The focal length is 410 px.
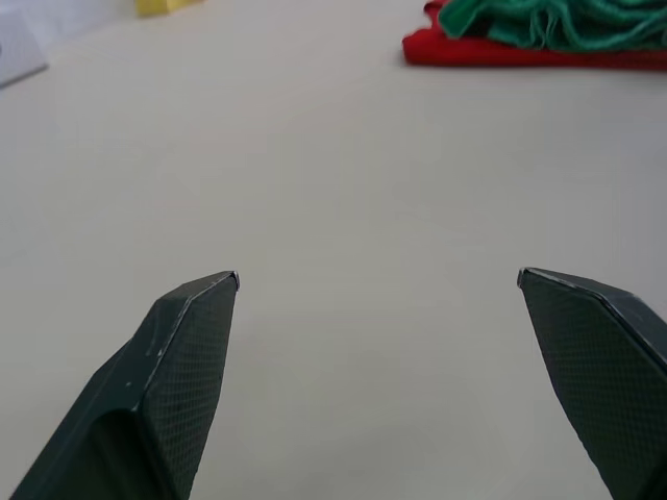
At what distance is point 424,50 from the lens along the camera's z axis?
389mm

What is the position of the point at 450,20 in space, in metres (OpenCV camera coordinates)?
(0.110, -0.214, 0.381)

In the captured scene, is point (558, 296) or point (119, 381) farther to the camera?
point (558, 296)

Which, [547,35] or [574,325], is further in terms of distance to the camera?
[547,35]

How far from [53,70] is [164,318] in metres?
0.646

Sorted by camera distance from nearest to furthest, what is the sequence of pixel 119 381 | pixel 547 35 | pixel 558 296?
pixel 119 381, pixel 558 296, pixel 547 35

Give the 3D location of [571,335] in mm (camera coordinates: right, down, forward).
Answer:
(46, 17, 79)

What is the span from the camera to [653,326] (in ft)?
0.211

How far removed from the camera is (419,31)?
0.404m

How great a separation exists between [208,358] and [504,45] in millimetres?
404

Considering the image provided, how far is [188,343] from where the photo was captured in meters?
0.069

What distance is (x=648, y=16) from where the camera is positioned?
1.039ft

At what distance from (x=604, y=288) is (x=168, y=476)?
8.1 cm

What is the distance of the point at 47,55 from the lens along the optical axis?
0.547 m

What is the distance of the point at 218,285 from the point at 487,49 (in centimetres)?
38.3

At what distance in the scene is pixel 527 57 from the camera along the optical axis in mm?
367

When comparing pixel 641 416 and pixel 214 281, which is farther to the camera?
pixel 214 281

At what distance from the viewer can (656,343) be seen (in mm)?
61

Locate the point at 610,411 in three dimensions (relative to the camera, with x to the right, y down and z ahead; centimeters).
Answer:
(4.6, 2.7, 6.8)

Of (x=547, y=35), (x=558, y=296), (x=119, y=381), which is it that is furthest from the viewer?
(x=547, y=35)

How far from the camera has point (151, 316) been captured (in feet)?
0.226

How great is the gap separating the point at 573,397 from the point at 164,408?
0.074m
